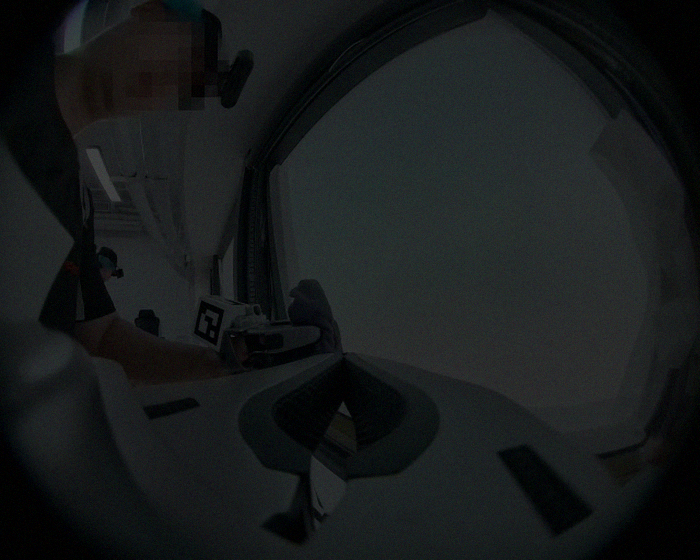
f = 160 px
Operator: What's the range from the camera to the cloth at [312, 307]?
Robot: about 8.6 inches
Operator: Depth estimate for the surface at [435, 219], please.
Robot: about 9.0 inches
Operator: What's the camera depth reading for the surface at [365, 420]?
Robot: about 3.0 inches
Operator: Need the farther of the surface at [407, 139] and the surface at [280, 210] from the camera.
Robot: the surface at [280, 210]
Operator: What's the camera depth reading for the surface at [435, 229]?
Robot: about 9.1 inches
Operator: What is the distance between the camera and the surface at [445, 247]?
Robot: about 8.8 inches
